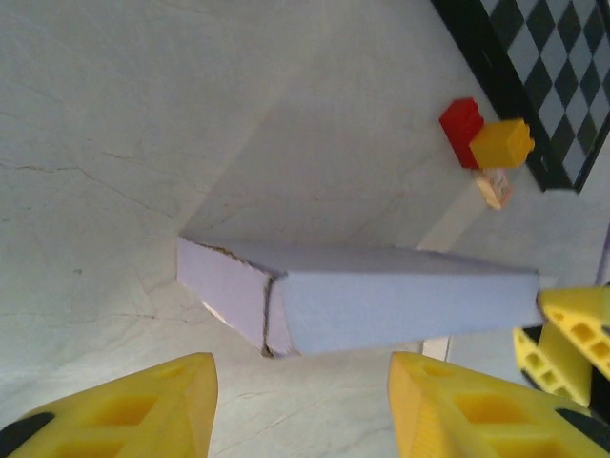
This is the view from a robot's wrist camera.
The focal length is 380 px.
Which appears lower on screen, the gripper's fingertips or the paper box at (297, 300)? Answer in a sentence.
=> In the frame, the gripper's fingertips appear lower than the paper box at (297, 300).
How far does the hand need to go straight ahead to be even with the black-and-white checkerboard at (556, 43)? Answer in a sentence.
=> The forward distance from the fingertips along the gripper's pointing direction to the black-and-white checkerboard is 35.5 cm.
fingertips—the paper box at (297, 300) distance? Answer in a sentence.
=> The paper box is located 4.5 cm from the end effector's fingertips.
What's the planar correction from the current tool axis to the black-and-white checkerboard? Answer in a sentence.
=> Getting the TCP in line with the black-and-white checkerboard takes 26.2 cm to the right and 7.8 cm up.
